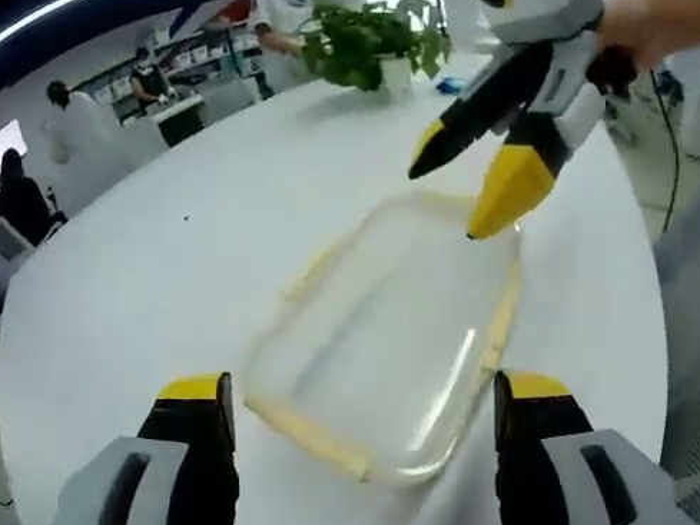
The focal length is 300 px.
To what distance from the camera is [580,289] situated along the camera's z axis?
20.1cm

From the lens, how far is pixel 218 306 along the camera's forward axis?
26.6 centimetres

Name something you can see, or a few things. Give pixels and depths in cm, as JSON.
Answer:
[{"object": "white table", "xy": [153, 276], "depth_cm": 32.3}]

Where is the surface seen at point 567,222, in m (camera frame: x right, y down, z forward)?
(0.231, -0.037, 0.261)

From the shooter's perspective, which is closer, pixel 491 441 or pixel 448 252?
pixel 491 441

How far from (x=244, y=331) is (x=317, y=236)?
128mm

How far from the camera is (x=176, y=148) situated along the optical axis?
0.843 meters

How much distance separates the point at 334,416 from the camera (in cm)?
16.7

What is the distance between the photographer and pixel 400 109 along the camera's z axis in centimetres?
63.0

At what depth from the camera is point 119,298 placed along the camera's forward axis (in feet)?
0.993

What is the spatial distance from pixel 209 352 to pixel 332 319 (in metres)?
0.109

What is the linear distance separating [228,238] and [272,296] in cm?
13.2

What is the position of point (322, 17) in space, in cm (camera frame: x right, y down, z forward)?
(-7.3, -58.1, 55.2)

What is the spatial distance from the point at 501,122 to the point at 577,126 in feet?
0.289

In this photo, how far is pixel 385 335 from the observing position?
20.8 centimetres

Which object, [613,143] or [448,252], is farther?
[613,143]

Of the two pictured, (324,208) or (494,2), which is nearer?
(494,2)

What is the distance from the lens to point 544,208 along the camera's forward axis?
285mm
